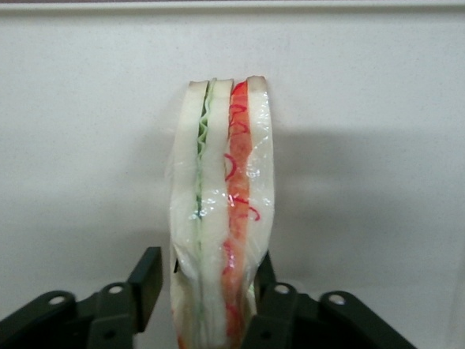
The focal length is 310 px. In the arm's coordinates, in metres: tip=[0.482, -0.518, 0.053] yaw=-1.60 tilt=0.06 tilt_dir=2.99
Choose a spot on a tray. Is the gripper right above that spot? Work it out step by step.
Tray: at (72, 129)
Where the gripper would land: (209, 261)
Error right in the picture ≈ -0.090 m
Error up in the picture ≈ 0.067 m
Picture right, in the arm's axes = (cos(yaw), sin(yaw)) = (cos(-1.60), sin(-1.60)) = (-0.029, -1.000)
Picture up, in the arm's axes = (-sin(yaw), cos(yaw)) = (1.000, -0.029)
Move = error right * picture right + error up * picture up = -0.090 * (-0.029, -1.000) + 0.067 * (1.000, -0.029) = (0.070, 0.088) m
Target = tip + move = (0.482, -0.518) + (0.070, 0.088) = (0.552, -0.430) m
Length of the move = sqrt(0.070^2 + 0.088^2) = 0.112 m
Lined up (within 0.02 m)? 0.112 >= 0.02, so no
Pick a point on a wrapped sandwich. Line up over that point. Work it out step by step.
Wrapped sandwich: at (221, 207)
Where the gripper would land: (209, 261)
Error right in the picture ≈ 0.008 m
Error up in the picture ≈ 0.037 m
Picture right, in the arm's axes = (cos(yaw), sin(yaw)) = (cos(-1.60), sin(-1.60)) = (-0.029, -1.000)
Picture up, in the arm's axes = (-sin(yaw), cos(yaw)) = (1.000, -0.029)
Move = error right * picture right + error up * picture up = 0.008 * (-0.029, -1.000) + 0.037 * (1.000, -0.029) = (0.037, -0.009) m
Target = tip + move = (0.482, -0.518) + (0.037, -0.009) = (0.519, -0.527) m
Length of the move = sqrt(0.037^2 + (-0.009)^2) = 0.038 m
Lined up to begin with (within 0.02 m)? 0.038 >= 0.02, so no
